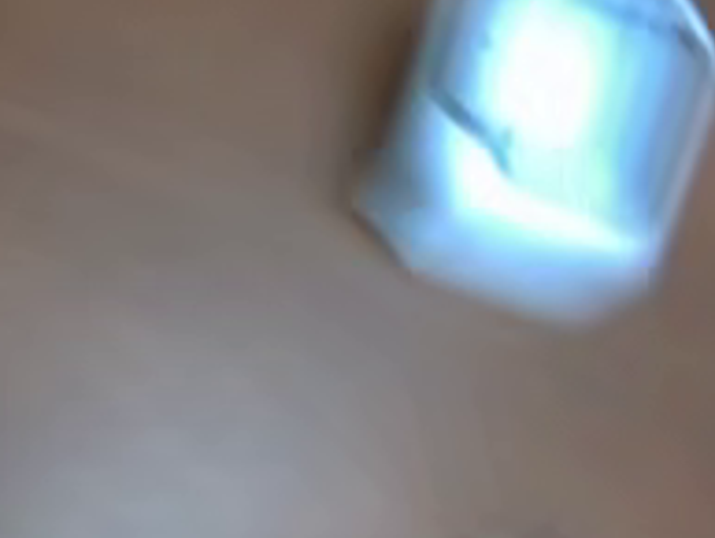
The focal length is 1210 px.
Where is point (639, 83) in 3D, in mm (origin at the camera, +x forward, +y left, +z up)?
(514, -107, 74)

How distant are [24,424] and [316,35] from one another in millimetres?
223

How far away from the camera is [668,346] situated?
588 millimetres

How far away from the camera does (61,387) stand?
18.66 inches

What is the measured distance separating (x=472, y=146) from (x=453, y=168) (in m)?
0.012

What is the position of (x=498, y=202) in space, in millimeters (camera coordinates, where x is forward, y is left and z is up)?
(498, -52, 27)

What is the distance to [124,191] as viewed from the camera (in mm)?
504

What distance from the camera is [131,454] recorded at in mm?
479

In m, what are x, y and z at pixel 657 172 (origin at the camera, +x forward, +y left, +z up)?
(0.518, -0.114, 0.039)

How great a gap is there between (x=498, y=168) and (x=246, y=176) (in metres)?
0.106

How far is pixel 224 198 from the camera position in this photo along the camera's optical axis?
1.711 feet

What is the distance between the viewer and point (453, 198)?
0.497 meters

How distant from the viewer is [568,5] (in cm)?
50.3

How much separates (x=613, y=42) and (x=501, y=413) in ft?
0.528

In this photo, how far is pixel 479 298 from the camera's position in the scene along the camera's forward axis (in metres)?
0.557

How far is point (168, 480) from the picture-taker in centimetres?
48.3
